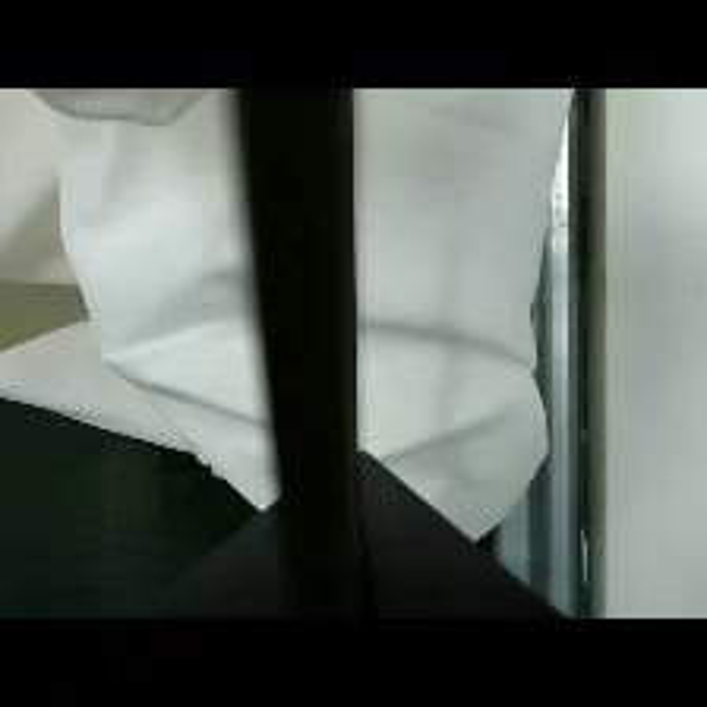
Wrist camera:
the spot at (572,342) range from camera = 30.3 cm
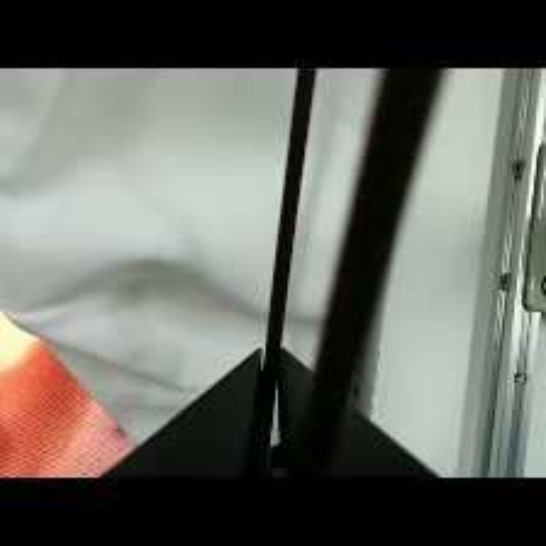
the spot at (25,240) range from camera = 26.2 cm
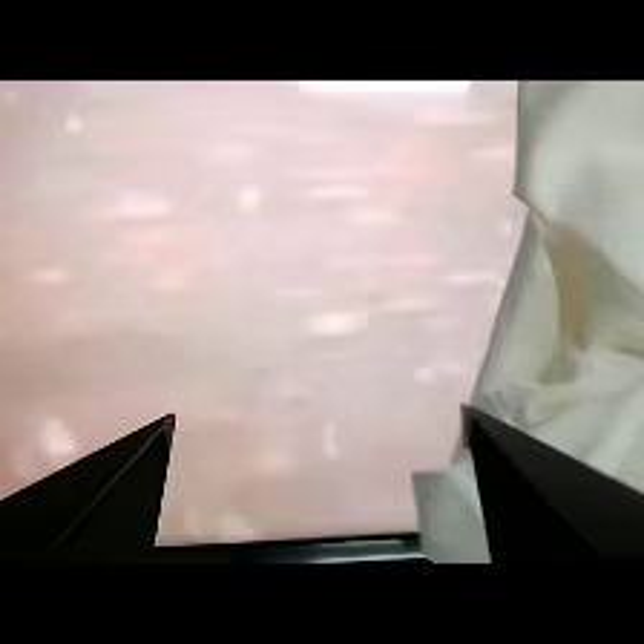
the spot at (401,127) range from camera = 42.2 cm
